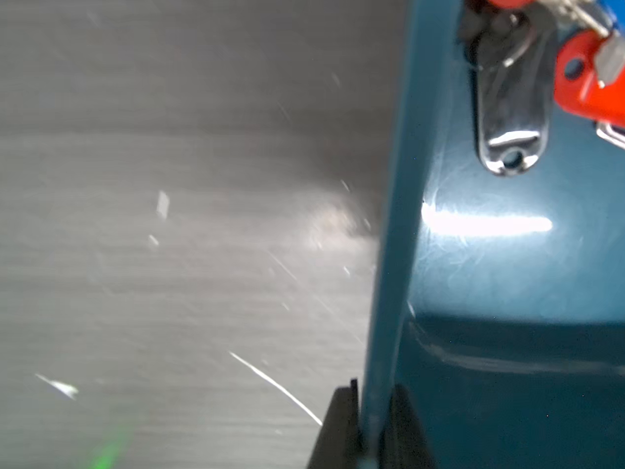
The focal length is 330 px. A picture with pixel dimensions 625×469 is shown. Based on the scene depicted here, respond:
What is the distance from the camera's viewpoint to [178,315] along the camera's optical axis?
0.158 m

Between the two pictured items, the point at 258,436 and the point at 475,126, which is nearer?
the point at 475,126

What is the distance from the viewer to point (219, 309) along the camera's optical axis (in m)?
0.153

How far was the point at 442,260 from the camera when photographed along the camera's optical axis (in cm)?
11.5

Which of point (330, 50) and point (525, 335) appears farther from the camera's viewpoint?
point (525, 335)

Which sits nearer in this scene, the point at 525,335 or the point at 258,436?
the point at 525,335

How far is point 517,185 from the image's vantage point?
0.099 metres

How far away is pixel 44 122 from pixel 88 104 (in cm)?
1.7

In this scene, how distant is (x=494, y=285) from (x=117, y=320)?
0.532 feet

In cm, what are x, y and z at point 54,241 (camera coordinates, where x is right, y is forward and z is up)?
(-9.9, 14.6, -0.2)

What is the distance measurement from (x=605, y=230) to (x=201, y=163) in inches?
5.62

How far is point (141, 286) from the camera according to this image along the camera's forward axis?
0.152 m

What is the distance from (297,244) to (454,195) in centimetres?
6.1

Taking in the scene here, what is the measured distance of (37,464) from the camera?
23.5 centimetres

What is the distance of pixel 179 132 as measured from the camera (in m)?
0.115

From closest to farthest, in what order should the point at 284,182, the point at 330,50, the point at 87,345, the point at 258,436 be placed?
the point at 330,50 → the point at 284,182 → the point at 87,345 → the point at 258,436

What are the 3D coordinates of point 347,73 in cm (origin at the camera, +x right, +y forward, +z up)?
(1.1, 9.9, 4.6)

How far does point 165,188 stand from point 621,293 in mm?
174

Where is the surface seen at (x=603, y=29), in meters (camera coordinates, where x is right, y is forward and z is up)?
(0.069, 0.067, 0.046)

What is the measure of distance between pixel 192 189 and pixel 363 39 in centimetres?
7.5

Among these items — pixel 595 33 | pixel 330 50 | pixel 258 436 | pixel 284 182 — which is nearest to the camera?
pixel 595 33

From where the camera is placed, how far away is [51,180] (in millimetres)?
133

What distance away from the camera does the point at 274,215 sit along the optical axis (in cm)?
12.6
